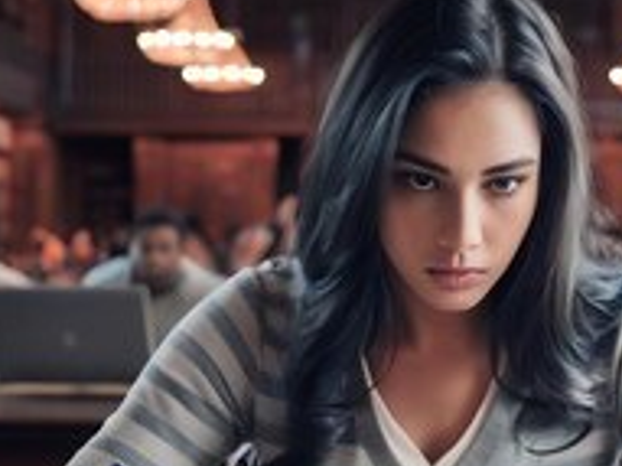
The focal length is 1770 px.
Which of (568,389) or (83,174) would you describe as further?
(83,174)

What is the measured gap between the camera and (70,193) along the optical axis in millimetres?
17953

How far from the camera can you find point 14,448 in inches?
154

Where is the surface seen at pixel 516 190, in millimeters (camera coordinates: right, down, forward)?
(191, -39, 1634)

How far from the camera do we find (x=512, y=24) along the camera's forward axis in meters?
1.71

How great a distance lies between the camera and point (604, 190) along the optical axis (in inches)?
76.4

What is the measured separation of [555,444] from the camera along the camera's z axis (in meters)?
1.79

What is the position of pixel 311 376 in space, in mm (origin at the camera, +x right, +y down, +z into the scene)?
(0, 144, 1778)

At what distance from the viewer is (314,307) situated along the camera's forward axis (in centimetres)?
179

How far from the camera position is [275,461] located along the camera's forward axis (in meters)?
1.78

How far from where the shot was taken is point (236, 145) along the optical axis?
17302 millimetres

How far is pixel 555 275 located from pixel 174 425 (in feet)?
1.37

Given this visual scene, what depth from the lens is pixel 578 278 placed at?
1.82 meters

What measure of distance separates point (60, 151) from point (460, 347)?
16.2m

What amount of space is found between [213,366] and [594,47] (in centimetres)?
1582

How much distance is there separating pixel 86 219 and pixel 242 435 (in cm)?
1637

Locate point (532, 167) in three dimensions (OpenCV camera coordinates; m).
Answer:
(0.21, -0.06, 1.65)

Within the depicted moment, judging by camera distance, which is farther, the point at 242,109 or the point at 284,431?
the point at 242,109

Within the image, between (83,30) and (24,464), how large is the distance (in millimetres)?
14419

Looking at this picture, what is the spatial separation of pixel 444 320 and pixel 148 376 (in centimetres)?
31
